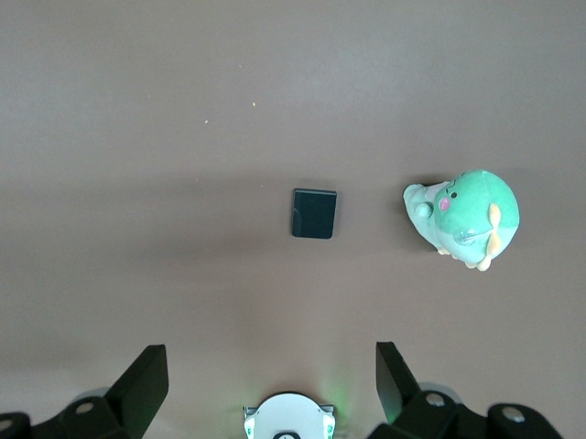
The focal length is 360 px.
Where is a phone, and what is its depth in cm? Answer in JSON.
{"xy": [314, 213], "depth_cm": 60.5}
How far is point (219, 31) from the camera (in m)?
0.539
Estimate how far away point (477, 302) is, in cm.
66.2
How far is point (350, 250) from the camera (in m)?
0.636
